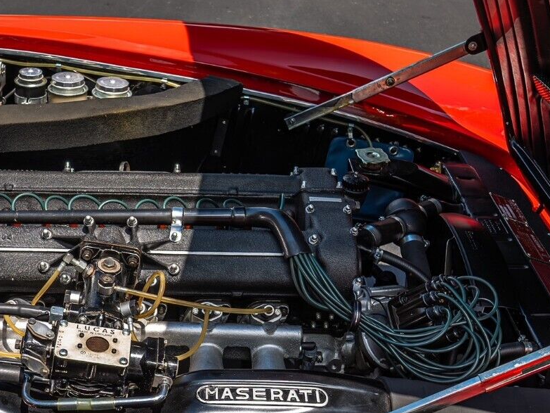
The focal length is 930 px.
Please estimate how far the radiator hose at x=402, y=232 lies from the coiled wire bundle at x=418, y=345.
(A) 1.8 feet (B) 5.5 feet (C) 1.0 feet (D) 3.1 feet
C
Please estimate how far the black rubber hose at x=147, y=218 lies from the point at x=327, y=352.
(A) 1.2 feet (B) 1.8 feet (C) 0.8 feet (D) 2.6 feet
A
Please estimate how far the point at x=229, y=65 lies from the point at x=206, y=335.
(A) 2.3 feet (B) 1.3 feet
A
Of the coiled wire bundle and the radiator hose at x=402, y=232, which lies nearer to the camera?
(A) the coiled wire bundle (B) the radiator hose
A
Of the two, the black rubber hose at x=147, y=218 and the point at x=229, y=65, which is closest to the camera?
(A) the black rubber hose at x=147, y=218 (B) the point at x=229, y=65
A
Camera-to-point at x=206, y=335 range?
(A) 2.9 feet (B) 4.7 feet
B
Estimate how far from the lens the point at x=330, y=353 is.
(A) 6.8 feet (B) 4.8 feet (C) 9.7 feet (D) 3.3 feet
B
